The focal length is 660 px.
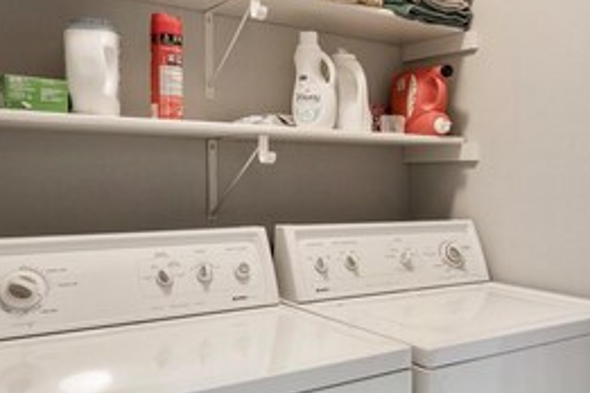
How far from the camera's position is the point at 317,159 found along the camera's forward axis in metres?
2.23

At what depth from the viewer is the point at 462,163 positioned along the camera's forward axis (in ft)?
7.23

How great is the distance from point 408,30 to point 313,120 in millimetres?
490

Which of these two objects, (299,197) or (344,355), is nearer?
(344,355)

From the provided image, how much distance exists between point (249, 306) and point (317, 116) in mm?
592

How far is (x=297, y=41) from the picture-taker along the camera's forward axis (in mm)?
2181

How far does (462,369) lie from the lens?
4.39ft

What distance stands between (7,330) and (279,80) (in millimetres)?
1068

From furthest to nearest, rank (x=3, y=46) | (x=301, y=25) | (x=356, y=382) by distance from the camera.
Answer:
(x=301, y=25)
(x=3, y=46)
(x=356, y=382)

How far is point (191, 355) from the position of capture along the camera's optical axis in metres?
1.33

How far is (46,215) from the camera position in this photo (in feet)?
6.11

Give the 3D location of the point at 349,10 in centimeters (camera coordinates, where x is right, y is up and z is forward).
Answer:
(17, 55, 194)

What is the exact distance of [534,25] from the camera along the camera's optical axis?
193 centimetres

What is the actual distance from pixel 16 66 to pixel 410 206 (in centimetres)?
132

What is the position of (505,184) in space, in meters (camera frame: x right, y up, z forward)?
(0.68, 0.04, 2.04)

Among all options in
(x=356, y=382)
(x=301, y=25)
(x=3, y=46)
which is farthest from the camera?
(x=301, y=25)

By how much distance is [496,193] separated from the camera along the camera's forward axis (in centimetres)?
207

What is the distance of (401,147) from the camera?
2.39 metres

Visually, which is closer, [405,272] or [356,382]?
[356,382]

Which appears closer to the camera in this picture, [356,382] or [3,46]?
[356,382]

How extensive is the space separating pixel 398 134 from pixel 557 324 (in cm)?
83

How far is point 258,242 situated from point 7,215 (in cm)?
61

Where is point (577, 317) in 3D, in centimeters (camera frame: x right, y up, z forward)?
(69, -30, 153)
